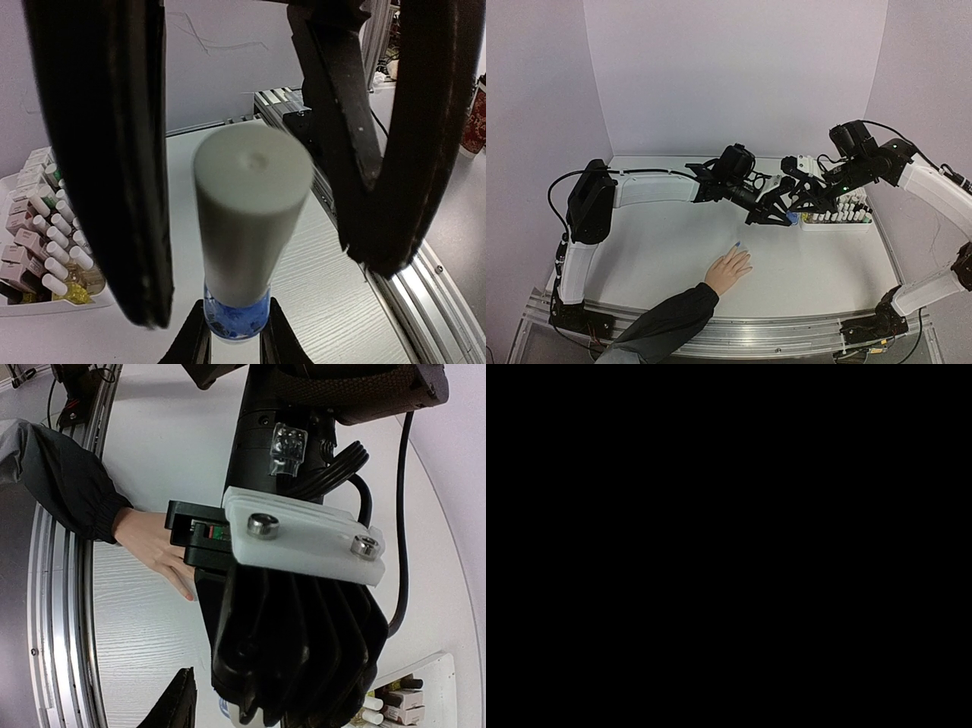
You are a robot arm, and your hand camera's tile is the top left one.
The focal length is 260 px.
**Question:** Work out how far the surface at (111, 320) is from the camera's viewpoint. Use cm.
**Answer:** about 24.7 cm

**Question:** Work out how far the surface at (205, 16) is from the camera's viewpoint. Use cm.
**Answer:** about 39.0 cm

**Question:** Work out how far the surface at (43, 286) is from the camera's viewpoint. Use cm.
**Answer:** about 23.1 cm

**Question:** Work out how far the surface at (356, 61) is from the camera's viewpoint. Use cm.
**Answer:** about 6.0 cm

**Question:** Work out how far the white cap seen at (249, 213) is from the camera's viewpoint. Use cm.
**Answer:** about 3.7 cm

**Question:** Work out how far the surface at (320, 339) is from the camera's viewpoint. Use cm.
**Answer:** about 23.2 cm

